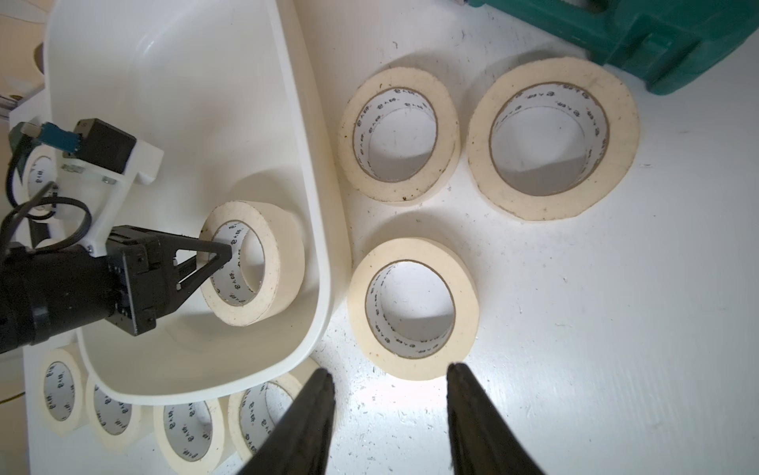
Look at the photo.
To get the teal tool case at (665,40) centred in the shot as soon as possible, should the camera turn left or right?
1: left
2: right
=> 2: right
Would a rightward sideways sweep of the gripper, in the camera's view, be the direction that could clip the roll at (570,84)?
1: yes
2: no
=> 1: yes
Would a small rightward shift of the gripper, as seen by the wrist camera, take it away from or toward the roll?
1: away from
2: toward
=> 2: toward
